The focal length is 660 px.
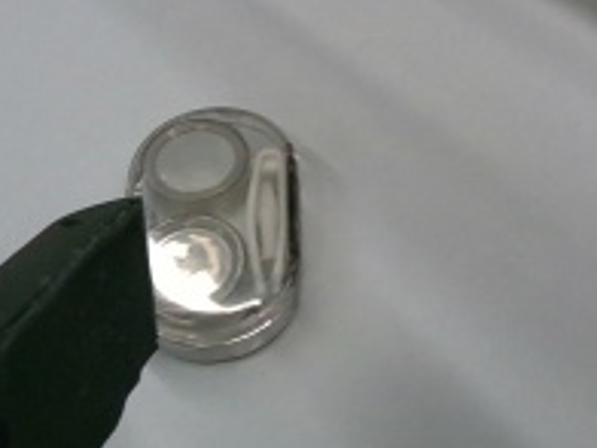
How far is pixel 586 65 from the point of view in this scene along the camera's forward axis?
20.4 centimetres

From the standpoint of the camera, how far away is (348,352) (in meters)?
0.153

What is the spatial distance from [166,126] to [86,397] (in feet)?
0.330

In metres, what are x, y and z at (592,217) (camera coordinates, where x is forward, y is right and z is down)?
(0.170, 0.079, -0.002)

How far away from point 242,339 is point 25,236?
0.213ft

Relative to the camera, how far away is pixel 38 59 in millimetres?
211

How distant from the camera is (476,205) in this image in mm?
174

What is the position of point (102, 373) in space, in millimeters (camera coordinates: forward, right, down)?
(82, -23, 17)

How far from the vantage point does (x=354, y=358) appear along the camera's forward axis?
0.152 metres

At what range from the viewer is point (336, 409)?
145mm

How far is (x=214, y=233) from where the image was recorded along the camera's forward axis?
0.152m

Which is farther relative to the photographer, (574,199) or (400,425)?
(574,199)

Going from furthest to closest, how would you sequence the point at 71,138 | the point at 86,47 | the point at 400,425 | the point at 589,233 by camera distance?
the point at 86,47 → the point at 71,138 → the point at 589,233 → the point at 400,425

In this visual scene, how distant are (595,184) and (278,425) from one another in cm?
10.7

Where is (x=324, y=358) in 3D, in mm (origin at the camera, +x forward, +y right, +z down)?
(152, 6, 30)

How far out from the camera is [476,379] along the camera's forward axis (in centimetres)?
14.7

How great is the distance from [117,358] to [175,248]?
0.217 ft

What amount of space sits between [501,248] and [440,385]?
41 mm

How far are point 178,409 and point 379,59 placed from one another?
0.398 feet

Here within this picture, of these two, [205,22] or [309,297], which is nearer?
[309,297]

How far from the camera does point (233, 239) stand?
0.496 ft

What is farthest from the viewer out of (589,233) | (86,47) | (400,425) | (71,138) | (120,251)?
(86,47)

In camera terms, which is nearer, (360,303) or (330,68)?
(360,303)
